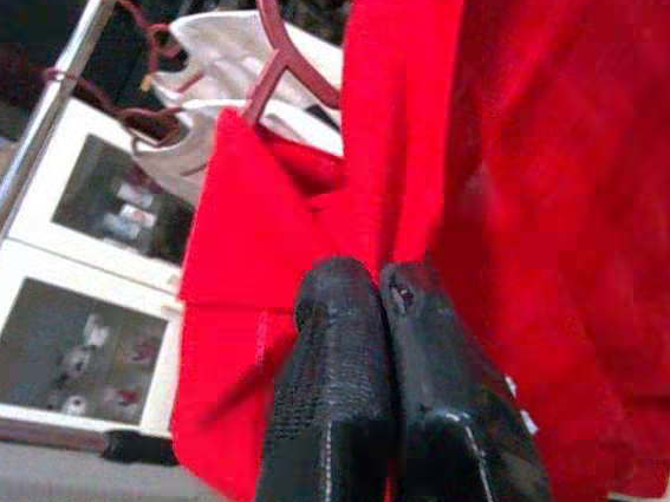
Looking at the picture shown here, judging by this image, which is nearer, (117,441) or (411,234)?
(411,234)

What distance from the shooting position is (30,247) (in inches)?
35.28

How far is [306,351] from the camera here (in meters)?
0.066

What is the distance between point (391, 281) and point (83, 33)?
593mm

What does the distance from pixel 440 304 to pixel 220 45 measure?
555mm

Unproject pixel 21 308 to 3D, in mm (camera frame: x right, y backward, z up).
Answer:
(-585, -895, -109)

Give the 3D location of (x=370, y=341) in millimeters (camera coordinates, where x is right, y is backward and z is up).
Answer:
(5, -66, -13)

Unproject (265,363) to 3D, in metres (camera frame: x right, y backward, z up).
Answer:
(-0.017, -0.117, -0.027)

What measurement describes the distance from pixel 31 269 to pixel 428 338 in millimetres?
1007

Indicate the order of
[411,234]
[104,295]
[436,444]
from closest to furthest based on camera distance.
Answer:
[436,444]
[411,234]
[104,295]

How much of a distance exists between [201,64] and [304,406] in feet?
1.959

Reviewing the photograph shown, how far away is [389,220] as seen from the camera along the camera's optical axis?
0.370 ft

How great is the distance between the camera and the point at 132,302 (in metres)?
0.975

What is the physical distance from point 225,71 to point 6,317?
0.641m

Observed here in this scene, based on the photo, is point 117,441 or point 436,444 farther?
point 117,441

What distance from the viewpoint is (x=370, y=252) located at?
107 millimetres

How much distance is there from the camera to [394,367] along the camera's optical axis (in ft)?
0.219

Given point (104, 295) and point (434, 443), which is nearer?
point (434, 443)

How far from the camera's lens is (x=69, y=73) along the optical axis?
519mm

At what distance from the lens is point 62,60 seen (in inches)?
20.15

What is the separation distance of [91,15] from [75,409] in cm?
72.2

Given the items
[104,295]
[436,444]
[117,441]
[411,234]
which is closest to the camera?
[436,444]

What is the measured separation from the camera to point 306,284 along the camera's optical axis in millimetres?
84
